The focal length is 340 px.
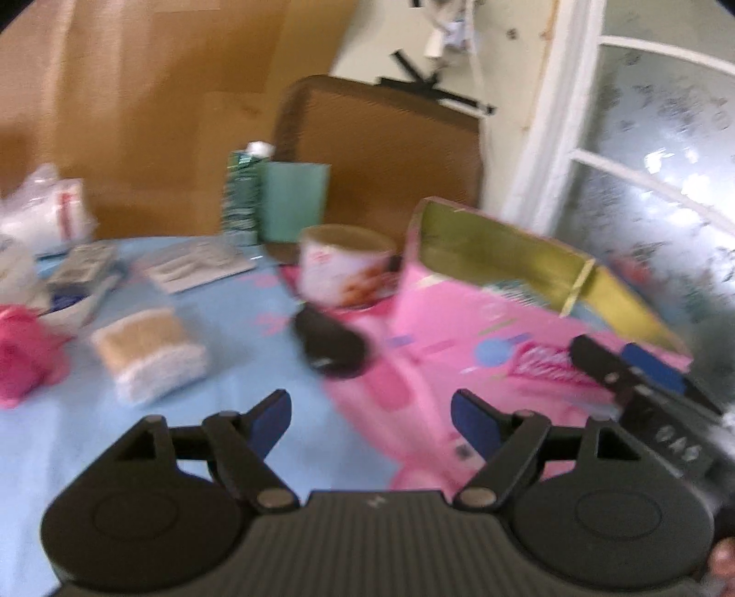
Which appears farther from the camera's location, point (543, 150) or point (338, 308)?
point (543, 150)

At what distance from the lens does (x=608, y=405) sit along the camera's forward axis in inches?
10.03

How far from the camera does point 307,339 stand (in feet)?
0.753

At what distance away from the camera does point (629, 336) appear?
35.0cm

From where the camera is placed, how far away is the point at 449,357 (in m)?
0.255

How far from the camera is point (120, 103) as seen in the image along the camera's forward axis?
0.950 ft

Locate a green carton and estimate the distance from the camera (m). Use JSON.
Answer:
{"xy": [271, 202], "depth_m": 0.393}

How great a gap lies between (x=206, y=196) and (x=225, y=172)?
4.3cm

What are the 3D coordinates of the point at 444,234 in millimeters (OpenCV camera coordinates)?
(103, -121, 503)

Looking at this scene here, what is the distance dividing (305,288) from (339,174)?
0.237 meters

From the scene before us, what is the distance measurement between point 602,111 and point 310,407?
2.250 ft

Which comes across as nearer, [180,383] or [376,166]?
[180,383]

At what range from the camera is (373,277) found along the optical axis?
0.302 meters

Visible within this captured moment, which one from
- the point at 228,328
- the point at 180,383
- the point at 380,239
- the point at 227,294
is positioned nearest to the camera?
the point at 180,383

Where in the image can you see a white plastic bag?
(42,211)

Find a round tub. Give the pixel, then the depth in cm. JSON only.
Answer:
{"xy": [345, 267], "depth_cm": 28.6}

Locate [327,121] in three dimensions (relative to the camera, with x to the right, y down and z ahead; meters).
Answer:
(-0.067, -0.264, 0.415)

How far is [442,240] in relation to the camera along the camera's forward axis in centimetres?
50.7

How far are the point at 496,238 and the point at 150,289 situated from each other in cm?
46.4

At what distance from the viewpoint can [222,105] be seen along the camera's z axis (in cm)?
36.0
